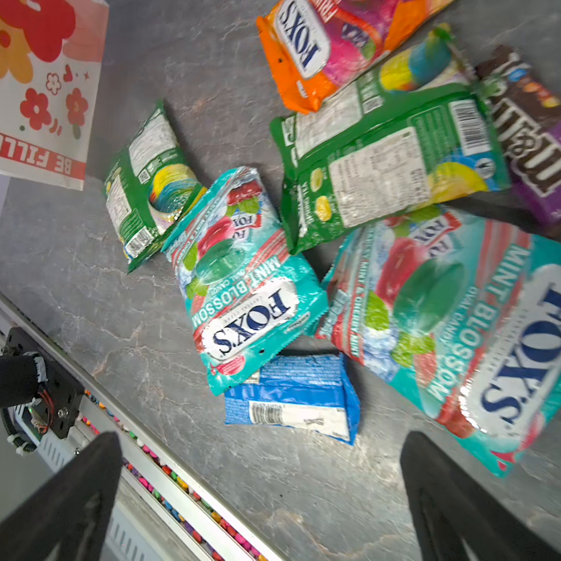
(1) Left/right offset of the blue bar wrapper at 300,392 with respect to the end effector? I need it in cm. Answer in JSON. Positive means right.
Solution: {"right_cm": 3.5}
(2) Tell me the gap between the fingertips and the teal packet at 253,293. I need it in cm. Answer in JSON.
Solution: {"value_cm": 17.8}
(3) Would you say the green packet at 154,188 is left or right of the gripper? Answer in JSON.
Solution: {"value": "left"}
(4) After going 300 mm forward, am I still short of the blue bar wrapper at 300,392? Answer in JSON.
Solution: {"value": false}
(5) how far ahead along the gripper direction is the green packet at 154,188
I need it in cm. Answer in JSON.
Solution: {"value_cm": 28.2}
